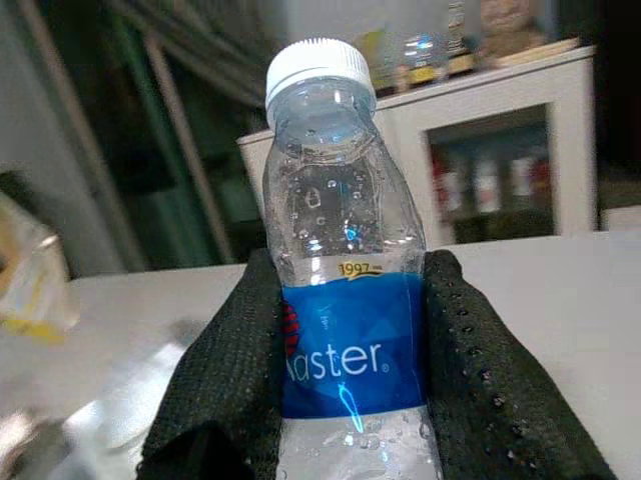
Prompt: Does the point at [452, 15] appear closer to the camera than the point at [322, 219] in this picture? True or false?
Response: False

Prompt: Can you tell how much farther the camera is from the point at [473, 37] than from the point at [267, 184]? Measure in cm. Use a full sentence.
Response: With the point at [267, 184] set to zero depth, the point at [473, 37] sits at 91.5 cm.

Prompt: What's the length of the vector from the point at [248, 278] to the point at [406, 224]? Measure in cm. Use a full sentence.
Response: The actual distance between the point at [248, 278] and the point at [406, 224] is close to 3.7 cm.

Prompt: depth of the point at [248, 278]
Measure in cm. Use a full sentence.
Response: In this image, the depth of the point at [248, 278] is roughly 8.5 cm.

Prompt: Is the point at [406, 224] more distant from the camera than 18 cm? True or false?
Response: False

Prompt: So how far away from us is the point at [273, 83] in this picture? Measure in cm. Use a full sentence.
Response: The z-distance from the camera to the point at [273, 83] is 9.5 cm.

